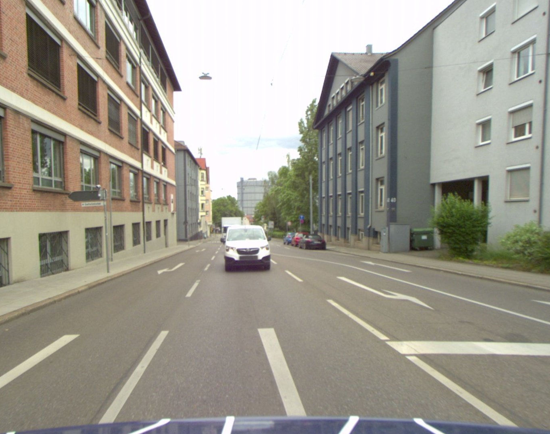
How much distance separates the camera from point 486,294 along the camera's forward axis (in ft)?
34.2

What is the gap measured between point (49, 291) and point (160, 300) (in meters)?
3.48

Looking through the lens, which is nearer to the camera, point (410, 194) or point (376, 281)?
point (376, 281)

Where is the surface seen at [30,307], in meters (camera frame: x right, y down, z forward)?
(-5.47, 2.03, 7.48)

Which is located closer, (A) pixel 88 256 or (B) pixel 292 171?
(A) pixel 88 256

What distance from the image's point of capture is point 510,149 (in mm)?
18821

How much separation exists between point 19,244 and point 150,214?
17.7m

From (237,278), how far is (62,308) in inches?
239

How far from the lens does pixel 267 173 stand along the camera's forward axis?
3027 inches

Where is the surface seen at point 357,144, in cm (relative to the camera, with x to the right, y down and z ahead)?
(651, -589, 3156)

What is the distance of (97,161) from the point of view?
17.3 m

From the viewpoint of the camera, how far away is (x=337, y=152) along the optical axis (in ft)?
123

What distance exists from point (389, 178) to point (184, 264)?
47.8 ft

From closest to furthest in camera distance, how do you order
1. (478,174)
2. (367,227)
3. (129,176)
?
(478,174), (129,176), (367,227)

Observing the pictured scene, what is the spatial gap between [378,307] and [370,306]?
0.54 feet

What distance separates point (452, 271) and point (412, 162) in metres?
11.8

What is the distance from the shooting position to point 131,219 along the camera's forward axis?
22299mm

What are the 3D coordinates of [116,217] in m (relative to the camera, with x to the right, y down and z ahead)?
(-8.90, 0.03, 19.48)

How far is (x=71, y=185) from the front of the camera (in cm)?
1390

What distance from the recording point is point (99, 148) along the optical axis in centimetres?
1711

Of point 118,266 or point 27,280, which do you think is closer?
point 27,280

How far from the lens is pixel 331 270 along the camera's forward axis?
1510 cm

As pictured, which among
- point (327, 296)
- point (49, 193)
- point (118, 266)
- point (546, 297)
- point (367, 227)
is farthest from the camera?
point (367, 227)
